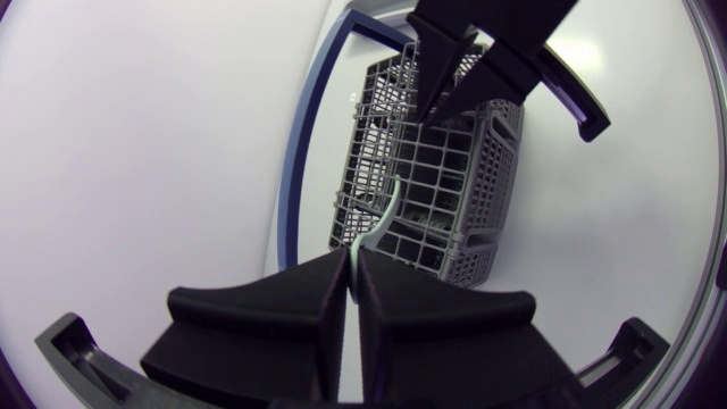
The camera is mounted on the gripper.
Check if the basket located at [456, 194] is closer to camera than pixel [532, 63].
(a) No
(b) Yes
a
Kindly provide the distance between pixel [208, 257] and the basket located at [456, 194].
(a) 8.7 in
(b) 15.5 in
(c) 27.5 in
c
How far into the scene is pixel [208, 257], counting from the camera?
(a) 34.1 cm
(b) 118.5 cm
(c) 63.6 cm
c
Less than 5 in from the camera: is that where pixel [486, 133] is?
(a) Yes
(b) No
b
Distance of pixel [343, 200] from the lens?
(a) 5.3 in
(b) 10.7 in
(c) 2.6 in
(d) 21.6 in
b
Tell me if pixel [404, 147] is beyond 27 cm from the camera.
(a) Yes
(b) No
b
